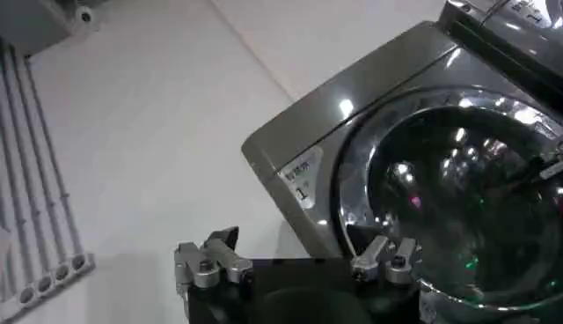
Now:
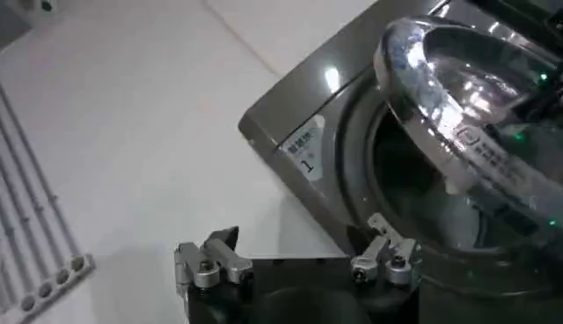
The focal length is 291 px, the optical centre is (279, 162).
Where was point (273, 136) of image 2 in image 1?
[273, 162]
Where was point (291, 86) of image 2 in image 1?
[295, 116]
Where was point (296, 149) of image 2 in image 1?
[292, 176]
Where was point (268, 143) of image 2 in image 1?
[268, 168]
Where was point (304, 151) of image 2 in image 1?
[300, 180]
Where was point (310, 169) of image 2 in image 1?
[303, 197]
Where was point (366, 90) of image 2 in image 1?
[363, 127]
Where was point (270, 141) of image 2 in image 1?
[270, 166]
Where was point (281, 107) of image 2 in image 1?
[283, 135]
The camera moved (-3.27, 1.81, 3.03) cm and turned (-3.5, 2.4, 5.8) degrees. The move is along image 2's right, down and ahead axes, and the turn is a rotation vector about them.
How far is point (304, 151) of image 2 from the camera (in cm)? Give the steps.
In image 1: (300, 180)
Lens distortion: small
Without the rotation = (300, 180) rotated by (3.5, -2.4, -5.8) degrees = (289, 161)
Disparity in x = 289 - 304 = -15 px
Pixels from centre = 289 - 279 = 10 px
Depth = (focal length * move right - pixels from centre * move ahead) / disparity = (291 * (-3.27) - 10 * 3.03) / (-15) = (-951.57 - 30.3) / (-15) = -981.87 / (-15) = 65.5 cm
